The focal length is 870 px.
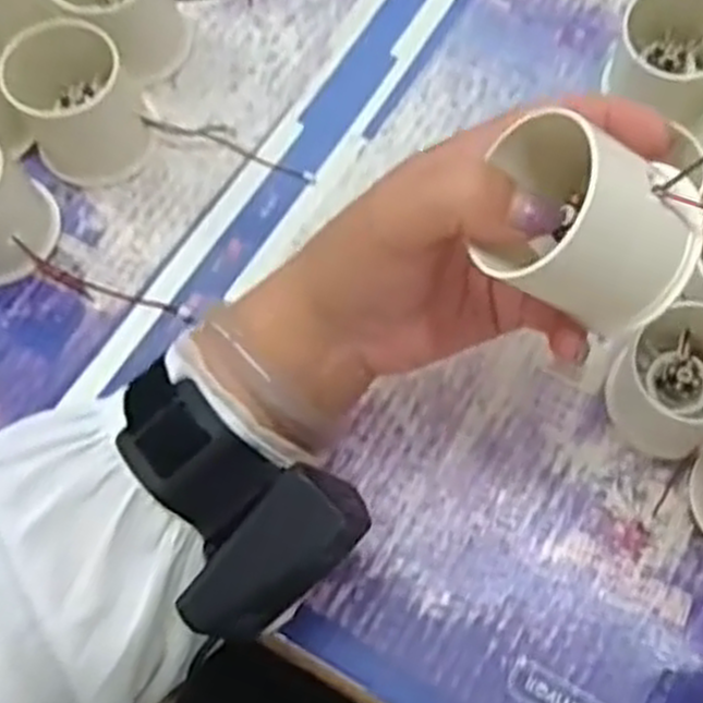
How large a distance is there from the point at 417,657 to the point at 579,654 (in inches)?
2.61

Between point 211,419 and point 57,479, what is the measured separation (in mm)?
57

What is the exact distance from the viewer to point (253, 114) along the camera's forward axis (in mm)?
450

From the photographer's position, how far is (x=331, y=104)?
0.448 m

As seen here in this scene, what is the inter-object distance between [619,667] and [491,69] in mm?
295

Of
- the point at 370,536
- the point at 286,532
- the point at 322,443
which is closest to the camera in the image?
the point at 286,532

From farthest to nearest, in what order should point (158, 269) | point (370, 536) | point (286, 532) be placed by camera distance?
point (158, 269)
point (370, 536)
point (286, 532)

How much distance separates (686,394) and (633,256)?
0.122m

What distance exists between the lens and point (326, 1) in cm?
46.9

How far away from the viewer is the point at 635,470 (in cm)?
36.3

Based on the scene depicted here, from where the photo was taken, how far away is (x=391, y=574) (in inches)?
14.20

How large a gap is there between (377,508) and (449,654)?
0.224 ft

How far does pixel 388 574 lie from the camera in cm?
36.1

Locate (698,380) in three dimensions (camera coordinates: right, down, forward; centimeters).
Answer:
(14.7, 1.2, 34.9)

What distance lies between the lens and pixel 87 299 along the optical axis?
1.380ft

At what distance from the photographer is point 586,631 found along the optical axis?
342mm

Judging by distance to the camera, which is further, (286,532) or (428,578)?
(428,578)

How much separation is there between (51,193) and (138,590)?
21.4cm

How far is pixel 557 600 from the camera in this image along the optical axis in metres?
0.347

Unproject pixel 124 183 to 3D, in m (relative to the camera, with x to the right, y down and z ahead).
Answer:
(-0.106, -0.079, 0.444)

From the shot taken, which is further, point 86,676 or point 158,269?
point 158,269

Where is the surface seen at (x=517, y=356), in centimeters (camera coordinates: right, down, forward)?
(7.7, 0.3, 39.2)

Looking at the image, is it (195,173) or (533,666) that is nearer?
(533,666)
